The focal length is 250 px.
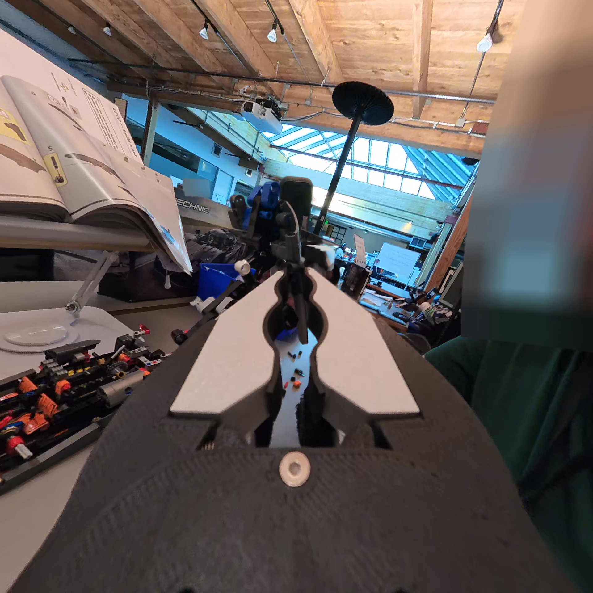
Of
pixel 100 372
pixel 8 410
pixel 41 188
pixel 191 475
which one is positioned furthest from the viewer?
pixel 100 372

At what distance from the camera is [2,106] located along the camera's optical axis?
254 mm

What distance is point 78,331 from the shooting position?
1.279 feet

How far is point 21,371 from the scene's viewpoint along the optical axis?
28.9cm

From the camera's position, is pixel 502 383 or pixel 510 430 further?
pixel 502 383

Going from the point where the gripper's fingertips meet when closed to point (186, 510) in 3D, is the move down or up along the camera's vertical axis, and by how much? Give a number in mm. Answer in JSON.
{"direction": "down", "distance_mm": 53}

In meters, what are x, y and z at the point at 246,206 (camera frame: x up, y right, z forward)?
(0.061, -0.034, 0.170)

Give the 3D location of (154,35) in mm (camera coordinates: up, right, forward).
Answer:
(4563, -2482, 4342)

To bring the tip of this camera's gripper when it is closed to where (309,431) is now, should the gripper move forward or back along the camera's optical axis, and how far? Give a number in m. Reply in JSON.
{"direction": "forward", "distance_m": 0.168}

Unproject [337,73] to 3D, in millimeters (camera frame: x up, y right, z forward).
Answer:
(3257, 603, 3637)

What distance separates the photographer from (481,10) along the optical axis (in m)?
2.315

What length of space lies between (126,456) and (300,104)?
5.563 m

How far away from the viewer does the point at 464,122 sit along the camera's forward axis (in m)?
3.434

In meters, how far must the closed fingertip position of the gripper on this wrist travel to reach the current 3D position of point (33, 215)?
0.293

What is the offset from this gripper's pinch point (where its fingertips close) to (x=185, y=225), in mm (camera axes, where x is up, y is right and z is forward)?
(156, -268, 449)

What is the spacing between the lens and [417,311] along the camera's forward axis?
83.20 inches

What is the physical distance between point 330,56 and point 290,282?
4.575 metres

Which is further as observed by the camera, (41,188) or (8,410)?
(41,188)

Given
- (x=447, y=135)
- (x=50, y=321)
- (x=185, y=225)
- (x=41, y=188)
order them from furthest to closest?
(x=447, y=135) > (x=185, y=225) > (x=50, y=321) > (x=41, y=188)

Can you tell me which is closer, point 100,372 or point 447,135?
point 100,372

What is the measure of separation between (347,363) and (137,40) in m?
6.776

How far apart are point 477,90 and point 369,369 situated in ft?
15.557

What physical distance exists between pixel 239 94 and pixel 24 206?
234.71 inches

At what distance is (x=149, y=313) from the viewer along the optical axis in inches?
20.64

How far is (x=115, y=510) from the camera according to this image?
0.144 ft

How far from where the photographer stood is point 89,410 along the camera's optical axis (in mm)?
257

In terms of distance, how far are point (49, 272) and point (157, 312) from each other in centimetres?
79.9
